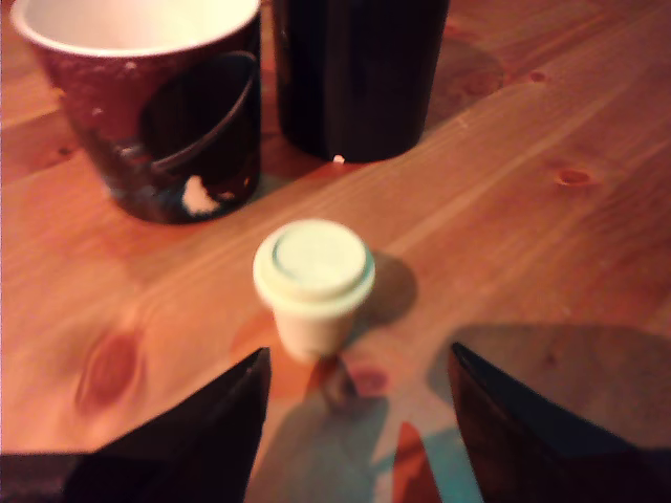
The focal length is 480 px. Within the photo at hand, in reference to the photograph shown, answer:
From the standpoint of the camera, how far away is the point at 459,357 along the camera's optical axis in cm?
12.1

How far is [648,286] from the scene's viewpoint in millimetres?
195

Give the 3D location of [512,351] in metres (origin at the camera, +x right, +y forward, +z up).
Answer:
(0.064, 0.172, -0.036)

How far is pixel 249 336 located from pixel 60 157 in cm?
14.1

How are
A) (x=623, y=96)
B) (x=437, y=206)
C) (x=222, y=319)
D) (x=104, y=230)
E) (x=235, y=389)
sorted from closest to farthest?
(x=235, y=389), (x=222, y=319), (x=104, y=230), (x=437, y=206), (x=623, y=96)

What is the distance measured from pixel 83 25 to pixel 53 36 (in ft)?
0.07

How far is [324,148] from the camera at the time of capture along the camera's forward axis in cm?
23.7

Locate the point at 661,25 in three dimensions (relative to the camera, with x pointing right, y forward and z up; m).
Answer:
(0.260, 0.378, 0.180)

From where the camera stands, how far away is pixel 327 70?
20.8cm

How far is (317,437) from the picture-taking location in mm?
148

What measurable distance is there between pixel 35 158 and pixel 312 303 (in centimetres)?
17.8

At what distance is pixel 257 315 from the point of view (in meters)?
0.18

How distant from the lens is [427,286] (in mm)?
190

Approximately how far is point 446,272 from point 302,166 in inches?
3.57

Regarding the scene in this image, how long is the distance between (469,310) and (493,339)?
0.55 inches

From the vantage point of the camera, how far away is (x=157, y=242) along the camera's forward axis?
0.20 meters

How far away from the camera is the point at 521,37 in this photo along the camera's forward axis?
1.145 ft

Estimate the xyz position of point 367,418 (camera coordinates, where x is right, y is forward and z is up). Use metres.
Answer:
(0.011, 0.153, -0.054)

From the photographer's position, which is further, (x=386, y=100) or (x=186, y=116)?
(x=386, y=100)

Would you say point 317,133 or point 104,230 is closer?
point 104,230

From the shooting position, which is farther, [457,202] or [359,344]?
[457,202]

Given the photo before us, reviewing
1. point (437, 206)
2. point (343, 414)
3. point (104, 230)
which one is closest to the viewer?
point (343, 414)

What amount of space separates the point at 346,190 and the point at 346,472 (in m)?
0.13
